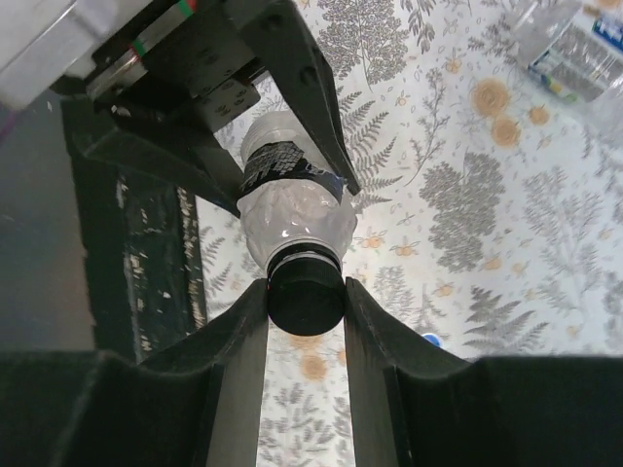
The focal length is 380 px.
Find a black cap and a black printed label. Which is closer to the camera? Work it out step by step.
Black cap: pixel (306, 292), depth ≈ 13.4 cm
Black printed label: pixel (277, 161), depth ≈ 18.9 cm
Comparison: 13.4 < 18.9
Closer: black cap
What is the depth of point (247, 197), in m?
0.189
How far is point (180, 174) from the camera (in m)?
0.189
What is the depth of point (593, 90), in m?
0.352
